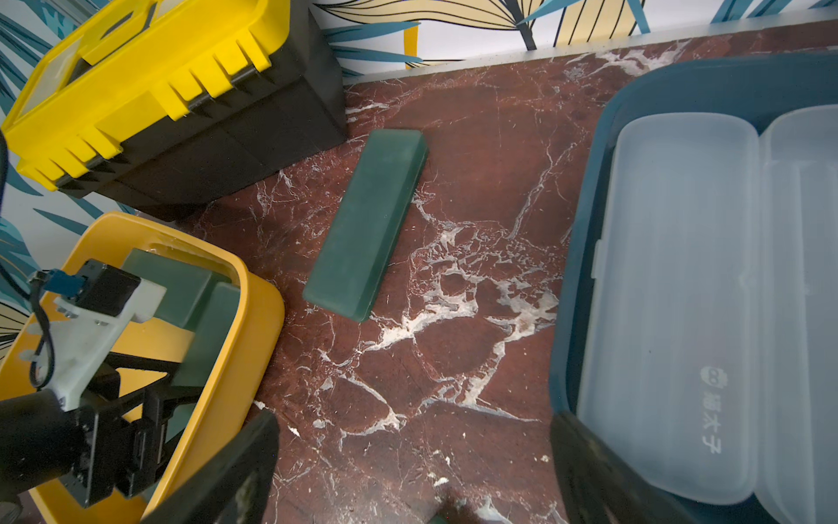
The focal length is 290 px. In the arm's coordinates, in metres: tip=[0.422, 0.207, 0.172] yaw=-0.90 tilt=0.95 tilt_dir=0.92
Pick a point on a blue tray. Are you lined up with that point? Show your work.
Blue tray: at (755, 88)
Where the gripper would land if it went straight down: (478, 416)
Offset right in the picture: about 0.196 m
Offset up in the picture: about 0.174 m
Picture right, in the arm's axes = (cos(yaw), sin(yaw)) = (cos(-0.90), sin(-0.90)) = (0.622, -0.783)
Picture up, in the arm's axes = (-sin(yaw), cos(yaw)) = (0.783, 0.622)
Move = offset right * picture right + offset up * picture up = 0.196 * (0.622, -0.783) + 0.174 * (0.783, 0.622) = (0.258, -0.045) m
Target = tip + move = (0.422, 0.207) + (0.258, -0.045) = (0.680, 0.162) m
Distance to move = sqrt(0.258^2 + (-0.045)^2) = 0.262 m
Lined up (within 0.02 m)? 0.262 >= 0.02, so no
